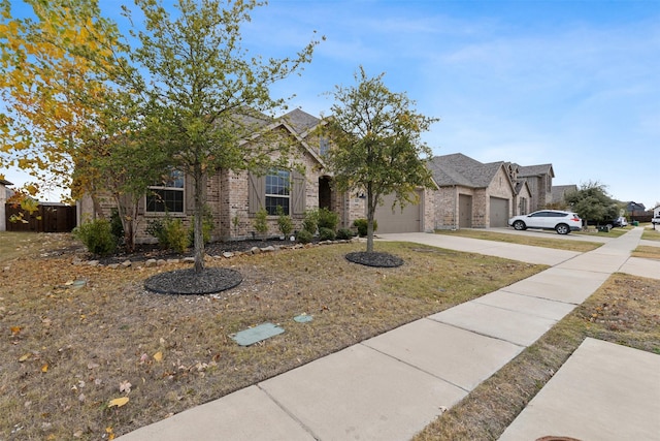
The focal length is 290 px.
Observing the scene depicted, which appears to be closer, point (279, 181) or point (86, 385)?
point (86, 385)

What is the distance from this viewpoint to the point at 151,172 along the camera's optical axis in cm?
502

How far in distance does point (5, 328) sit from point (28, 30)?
4.58 m

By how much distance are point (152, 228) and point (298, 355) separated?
302 inches

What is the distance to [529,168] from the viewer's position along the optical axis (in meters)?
38.9

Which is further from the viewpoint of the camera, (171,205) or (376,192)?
(171,205)

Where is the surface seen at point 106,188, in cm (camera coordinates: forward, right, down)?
(729, -560, -80)

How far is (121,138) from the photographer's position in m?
5.15

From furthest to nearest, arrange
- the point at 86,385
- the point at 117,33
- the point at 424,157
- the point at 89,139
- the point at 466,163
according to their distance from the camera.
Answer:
1. the point at 466,163
2. the point at 424,157
3. the point at 89,139
4. the point at 117,33
5. the point at 86,385

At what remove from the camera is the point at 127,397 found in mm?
2389

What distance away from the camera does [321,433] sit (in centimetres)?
199

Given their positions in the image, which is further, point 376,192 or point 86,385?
point 376,192

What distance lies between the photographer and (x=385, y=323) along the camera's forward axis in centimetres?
397

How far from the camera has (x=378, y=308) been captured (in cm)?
458

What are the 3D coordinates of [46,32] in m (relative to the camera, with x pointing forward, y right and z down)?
(4.45, -4.33, -2.87)

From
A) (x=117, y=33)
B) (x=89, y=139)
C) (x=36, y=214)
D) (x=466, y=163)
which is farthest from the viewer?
(x=466, y=163)

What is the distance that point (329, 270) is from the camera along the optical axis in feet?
22.6

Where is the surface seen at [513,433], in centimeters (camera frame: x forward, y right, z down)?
(202, 127, 148)

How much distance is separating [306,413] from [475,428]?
4.02 ft

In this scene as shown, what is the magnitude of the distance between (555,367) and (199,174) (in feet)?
18.9

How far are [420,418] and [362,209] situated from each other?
1265cm

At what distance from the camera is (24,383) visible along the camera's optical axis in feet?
8.42

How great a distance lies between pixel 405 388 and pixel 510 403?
2.74 feet
